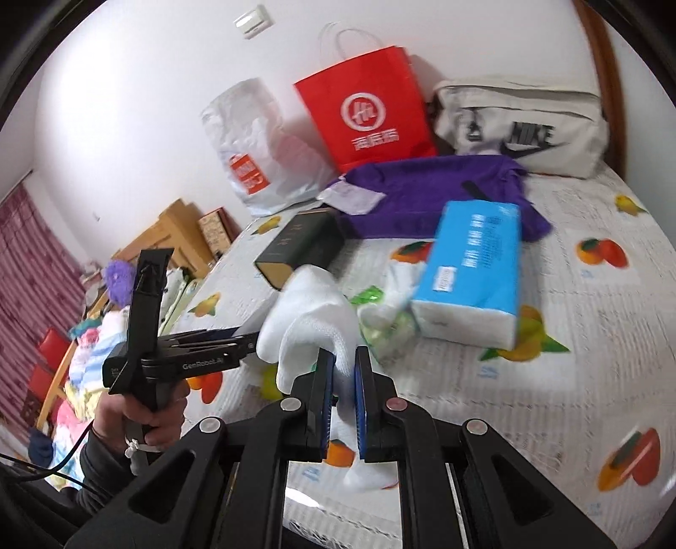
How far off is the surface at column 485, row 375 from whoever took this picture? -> 18.6 centimetres.
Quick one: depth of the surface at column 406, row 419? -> 6.9 centimetres.
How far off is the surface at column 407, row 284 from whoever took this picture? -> 25.3 centimetres.
